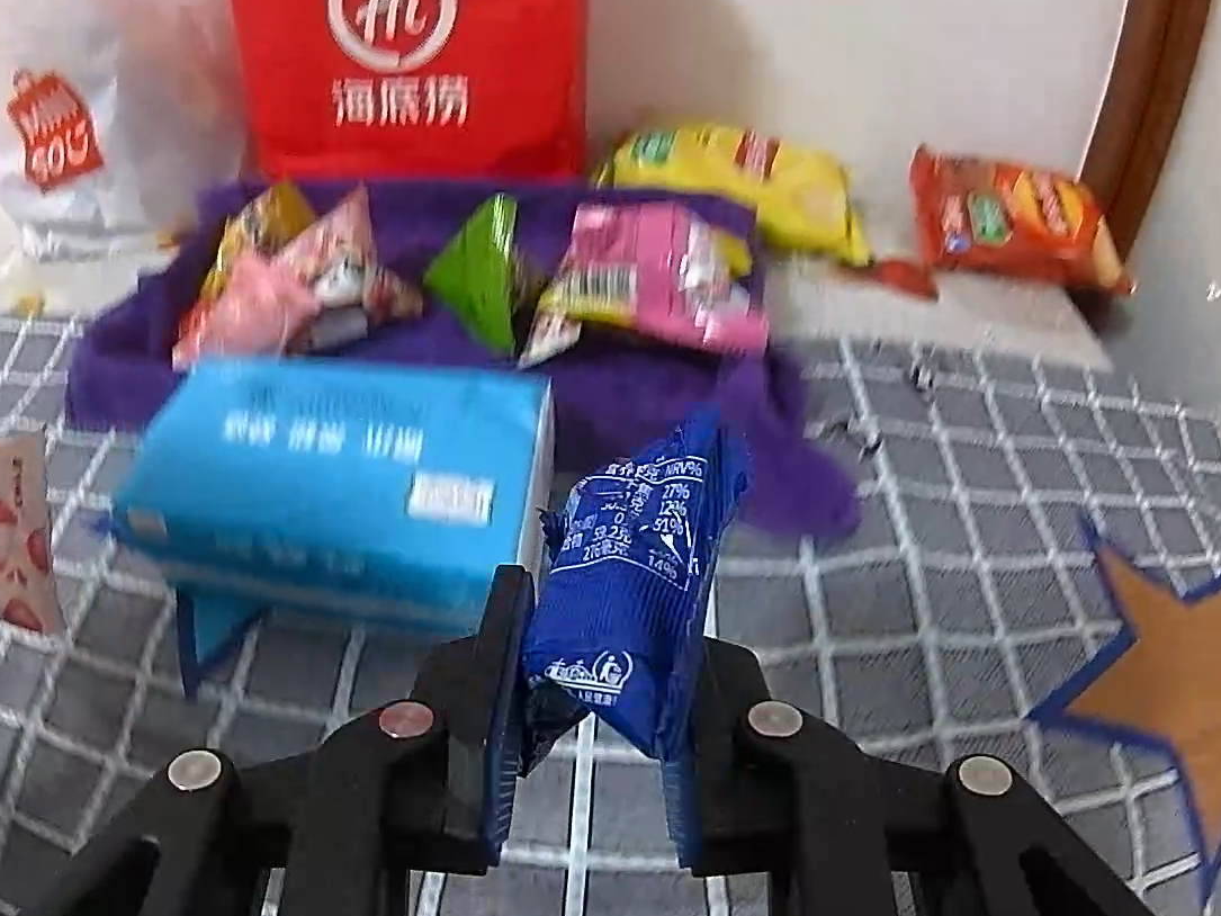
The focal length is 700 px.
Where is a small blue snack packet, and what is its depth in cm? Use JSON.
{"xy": [610, 648], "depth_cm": 8.2}
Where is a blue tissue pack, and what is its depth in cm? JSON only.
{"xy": [316, 486], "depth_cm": 21.5}
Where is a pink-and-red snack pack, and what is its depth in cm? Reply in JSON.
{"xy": [3, 537], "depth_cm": 15.1}
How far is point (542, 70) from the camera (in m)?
0.380
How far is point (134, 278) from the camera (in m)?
0.409
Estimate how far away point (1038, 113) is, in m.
0.466
